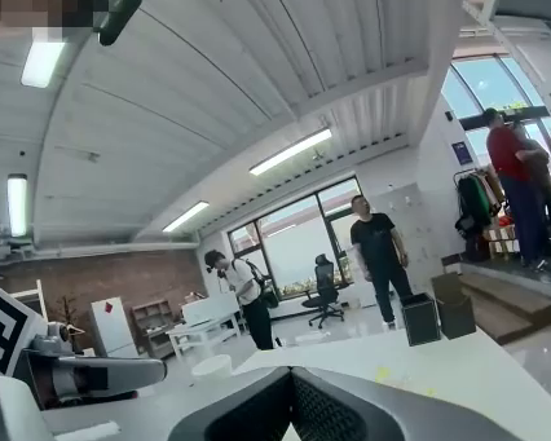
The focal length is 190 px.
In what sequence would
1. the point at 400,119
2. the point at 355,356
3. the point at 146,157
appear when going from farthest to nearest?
1. the point at 400,119
2. the point at 146,157
3. the point at 355,356

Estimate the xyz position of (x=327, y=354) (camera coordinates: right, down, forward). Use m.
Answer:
(0.165, 0.421, 0.507)

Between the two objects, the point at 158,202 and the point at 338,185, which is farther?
the point at 338,185

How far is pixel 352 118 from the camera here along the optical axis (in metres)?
2.71

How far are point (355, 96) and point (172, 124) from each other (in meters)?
1.96

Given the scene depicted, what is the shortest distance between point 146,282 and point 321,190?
4305 millimetres

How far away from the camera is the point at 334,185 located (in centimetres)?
412.6

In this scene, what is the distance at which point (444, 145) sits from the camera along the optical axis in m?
2.91

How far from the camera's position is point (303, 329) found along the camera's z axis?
2.88 meters

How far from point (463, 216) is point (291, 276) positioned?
3.56 meters

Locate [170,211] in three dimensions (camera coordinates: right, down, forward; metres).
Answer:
(-1.842, -0.217, 3.308)

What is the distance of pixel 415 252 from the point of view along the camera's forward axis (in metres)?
2.62

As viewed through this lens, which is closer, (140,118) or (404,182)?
(140,118)

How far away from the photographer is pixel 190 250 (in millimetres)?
5217

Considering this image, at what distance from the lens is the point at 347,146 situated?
346.5cm

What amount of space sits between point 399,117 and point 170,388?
5.30 metres

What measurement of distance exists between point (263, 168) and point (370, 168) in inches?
86.04

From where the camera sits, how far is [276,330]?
10.715 ft

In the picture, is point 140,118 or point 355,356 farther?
point 140,118

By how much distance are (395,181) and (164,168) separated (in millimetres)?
3749

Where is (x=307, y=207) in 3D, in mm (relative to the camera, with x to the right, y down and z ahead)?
(692, -296, 4334)

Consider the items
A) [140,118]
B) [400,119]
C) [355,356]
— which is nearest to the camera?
[355,356]

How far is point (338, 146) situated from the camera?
3403mm
